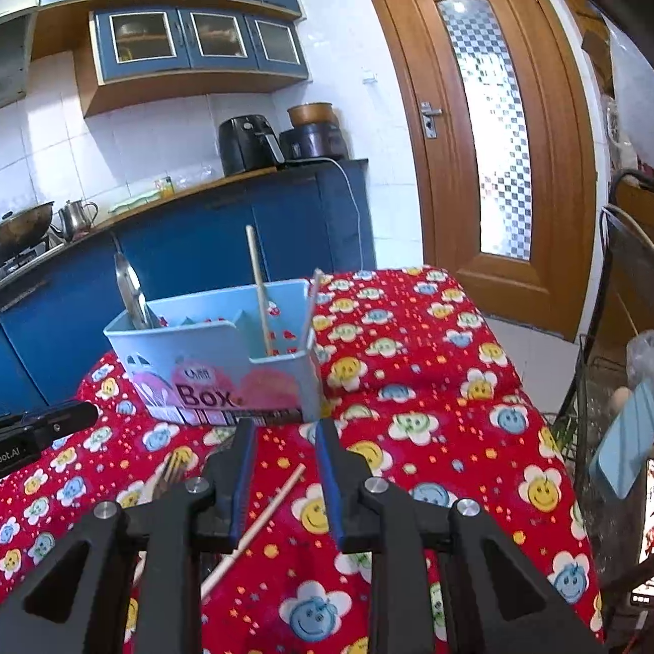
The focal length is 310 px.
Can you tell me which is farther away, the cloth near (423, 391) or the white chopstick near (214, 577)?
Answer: The cloth.
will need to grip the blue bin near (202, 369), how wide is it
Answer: 126 mm.
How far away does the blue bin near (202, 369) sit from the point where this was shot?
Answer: 246 mm.
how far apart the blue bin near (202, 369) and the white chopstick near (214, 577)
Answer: 160 mm.
